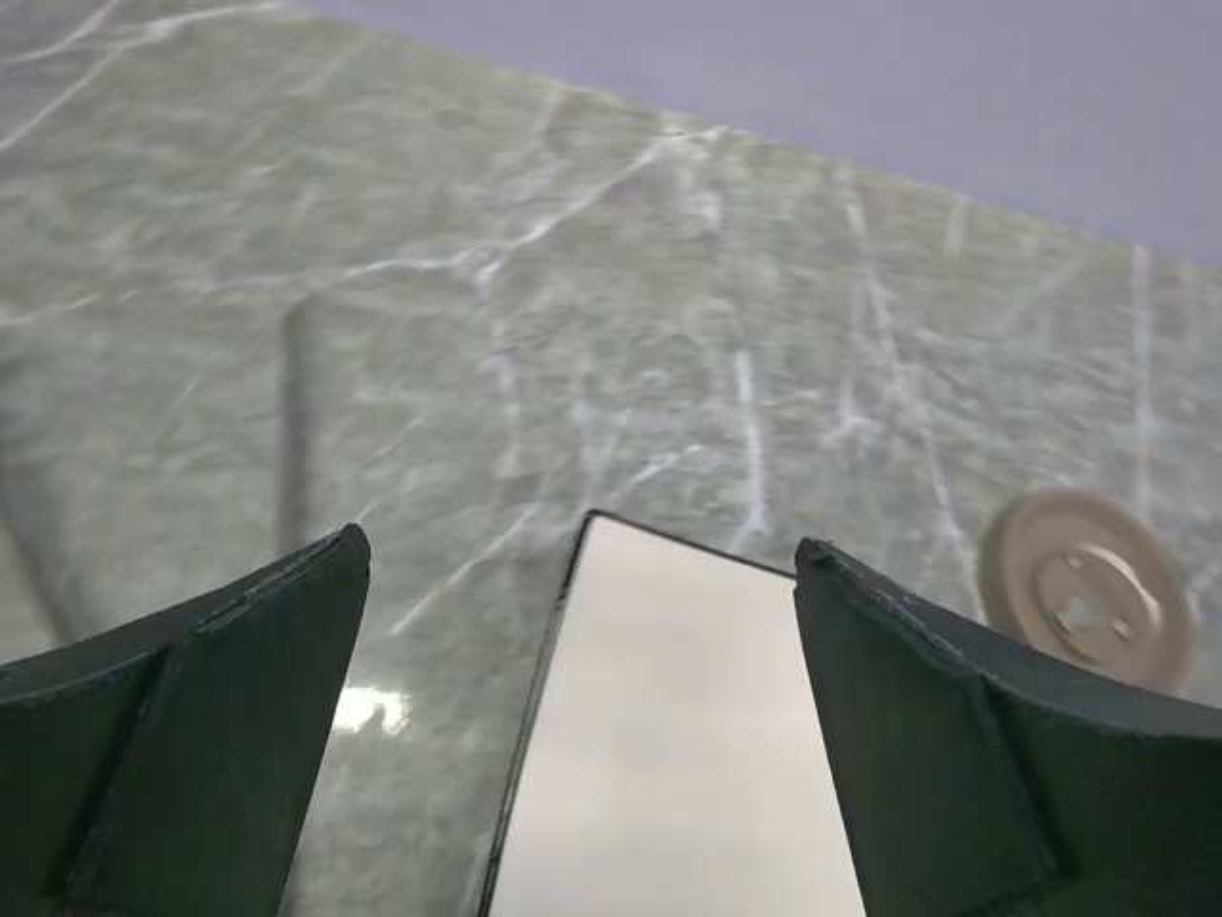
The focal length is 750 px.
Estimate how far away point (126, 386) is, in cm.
31.1
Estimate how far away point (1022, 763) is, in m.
0.068
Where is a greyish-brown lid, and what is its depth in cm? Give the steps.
Location: (1079, 583)
Endpoints: (983, 539), (1193, 623)
Size in the image = sqrt((1193 - 983)**2 + (623 - 539)**2) = 226 px
True size ~ 11.6 cm
Distance from the camera = focal length * true size / size in the image = 750 * 11.6 / 226 = 38.5 cm
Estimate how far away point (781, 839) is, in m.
0.297
